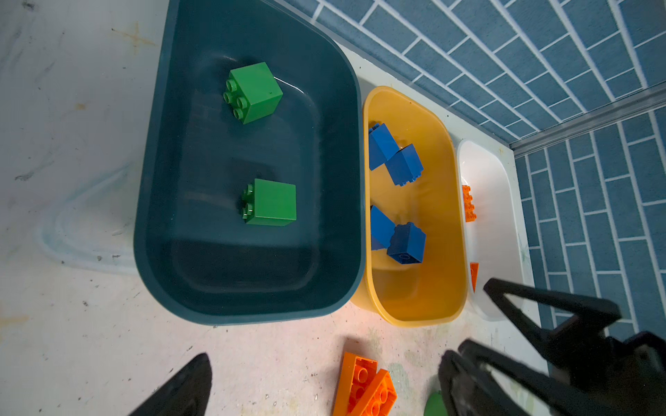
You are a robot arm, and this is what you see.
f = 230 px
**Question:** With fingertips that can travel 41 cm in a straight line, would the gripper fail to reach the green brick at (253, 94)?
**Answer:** nope

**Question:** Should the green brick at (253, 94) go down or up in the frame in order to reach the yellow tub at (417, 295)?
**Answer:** down

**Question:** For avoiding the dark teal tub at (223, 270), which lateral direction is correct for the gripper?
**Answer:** right

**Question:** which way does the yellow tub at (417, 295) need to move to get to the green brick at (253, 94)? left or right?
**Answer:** left

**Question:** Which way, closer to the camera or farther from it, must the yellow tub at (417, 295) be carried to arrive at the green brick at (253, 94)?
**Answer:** closer

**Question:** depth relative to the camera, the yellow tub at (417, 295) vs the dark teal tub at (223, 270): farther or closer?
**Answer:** farther

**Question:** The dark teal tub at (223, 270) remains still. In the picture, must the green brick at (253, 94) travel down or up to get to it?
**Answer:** down

